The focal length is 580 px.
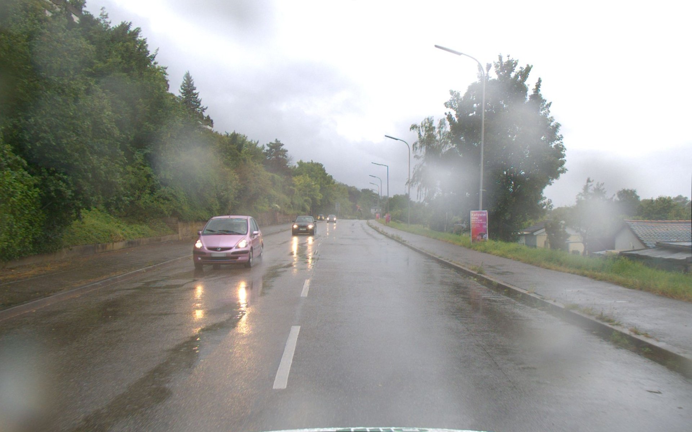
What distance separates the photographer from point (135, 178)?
1057 inches

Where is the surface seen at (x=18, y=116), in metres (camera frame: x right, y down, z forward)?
(-9.36, -2.58, 16.34)

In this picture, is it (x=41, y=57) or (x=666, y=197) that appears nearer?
(x=41, y=57)

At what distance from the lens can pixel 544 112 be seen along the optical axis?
4428 cm

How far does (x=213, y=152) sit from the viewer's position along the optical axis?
151 feet

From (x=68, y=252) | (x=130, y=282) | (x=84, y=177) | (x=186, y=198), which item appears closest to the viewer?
(x=130, y=282)

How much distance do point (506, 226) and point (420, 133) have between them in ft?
110

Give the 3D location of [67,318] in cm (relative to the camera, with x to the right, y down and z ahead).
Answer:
(-444, 157, 908)

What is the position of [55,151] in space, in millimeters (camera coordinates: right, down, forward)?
(-8901, -1760, 17472)

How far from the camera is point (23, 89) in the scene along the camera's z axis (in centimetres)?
1619

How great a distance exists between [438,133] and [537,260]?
62343 millimetres

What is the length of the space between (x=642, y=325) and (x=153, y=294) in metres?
8.77

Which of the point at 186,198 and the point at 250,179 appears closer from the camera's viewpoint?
the point at 186,198

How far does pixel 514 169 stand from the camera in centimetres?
4253

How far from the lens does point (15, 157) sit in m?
14.0

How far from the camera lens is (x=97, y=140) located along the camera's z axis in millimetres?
17971

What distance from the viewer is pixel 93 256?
1979 cm

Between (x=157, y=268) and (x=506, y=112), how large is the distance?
2986 cm

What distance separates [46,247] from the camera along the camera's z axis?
16642 millimetres

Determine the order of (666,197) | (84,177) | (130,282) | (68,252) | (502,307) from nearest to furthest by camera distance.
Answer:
(502,307) < (130,282) < (84,177) < (68,252) < (666,197)

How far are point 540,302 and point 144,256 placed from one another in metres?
14.6

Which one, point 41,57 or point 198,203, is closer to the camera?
point 41,57

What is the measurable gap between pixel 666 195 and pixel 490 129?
161ft
